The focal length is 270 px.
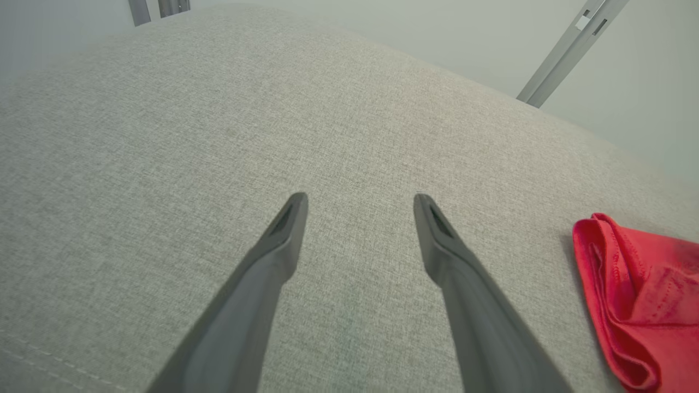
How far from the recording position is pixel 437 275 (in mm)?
81

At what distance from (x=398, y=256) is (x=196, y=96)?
7.76 inches

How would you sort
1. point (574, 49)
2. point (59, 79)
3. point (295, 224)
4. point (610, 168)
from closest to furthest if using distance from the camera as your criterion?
point (295, 224), point (59, 79), point (610, 168), point (574, 49)

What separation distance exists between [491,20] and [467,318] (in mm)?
738

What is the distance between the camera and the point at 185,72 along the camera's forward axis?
228mm

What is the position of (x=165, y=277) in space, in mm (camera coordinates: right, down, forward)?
(-93, 45, 131)

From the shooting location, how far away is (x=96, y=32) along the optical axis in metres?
0.541

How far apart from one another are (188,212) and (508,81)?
2.550ft

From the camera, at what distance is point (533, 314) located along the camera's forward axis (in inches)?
6.36

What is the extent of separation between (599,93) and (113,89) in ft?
3.047

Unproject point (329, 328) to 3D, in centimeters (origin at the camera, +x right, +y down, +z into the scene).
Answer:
(-1.1, 7.3, 13.5)

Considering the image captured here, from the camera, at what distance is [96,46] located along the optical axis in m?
0.236

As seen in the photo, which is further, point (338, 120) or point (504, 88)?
point (504, 88)

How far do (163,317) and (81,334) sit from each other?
0.115 feet

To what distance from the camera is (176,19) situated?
304 mm

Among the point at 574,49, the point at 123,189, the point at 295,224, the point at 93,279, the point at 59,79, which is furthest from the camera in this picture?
the point at 574,49

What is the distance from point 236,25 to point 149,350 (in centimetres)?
34.9

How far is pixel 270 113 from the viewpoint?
0.216 m

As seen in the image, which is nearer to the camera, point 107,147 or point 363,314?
point 363,314

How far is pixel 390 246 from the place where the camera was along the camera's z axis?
0.167 m

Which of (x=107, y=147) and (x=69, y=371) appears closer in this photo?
(x=69, y=371)

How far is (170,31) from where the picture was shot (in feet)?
0.919

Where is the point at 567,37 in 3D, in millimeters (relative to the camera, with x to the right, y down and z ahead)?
(492, -340, 582)
